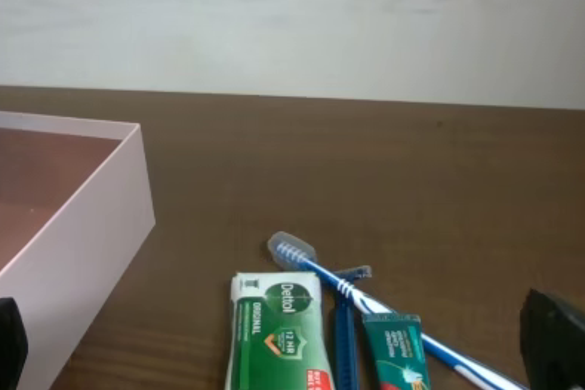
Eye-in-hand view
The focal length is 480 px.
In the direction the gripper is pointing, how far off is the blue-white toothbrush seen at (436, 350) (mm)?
134 mm

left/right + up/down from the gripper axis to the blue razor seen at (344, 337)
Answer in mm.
right: 51 mm, then down: 144 mm

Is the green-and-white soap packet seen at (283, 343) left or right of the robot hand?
right

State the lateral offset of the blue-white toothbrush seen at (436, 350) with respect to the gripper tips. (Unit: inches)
right: 4.1 in

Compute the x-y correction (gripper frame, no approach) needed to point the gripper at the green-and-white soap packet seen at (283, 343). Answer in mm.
right: 15 mm, then down: 130 mm

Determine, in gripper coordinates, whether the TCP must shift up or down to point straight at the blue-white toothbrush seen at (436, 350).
down

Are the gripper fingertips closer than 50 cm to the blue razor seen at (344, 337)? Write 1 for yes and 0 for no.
1

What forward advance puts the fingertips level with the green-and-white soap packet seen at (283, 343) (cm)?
11.8 cm

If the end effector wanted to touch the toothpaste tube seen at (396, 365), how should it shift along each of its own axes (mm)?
right: 75 mm, then down: 141 mm, then forward: 113 mm

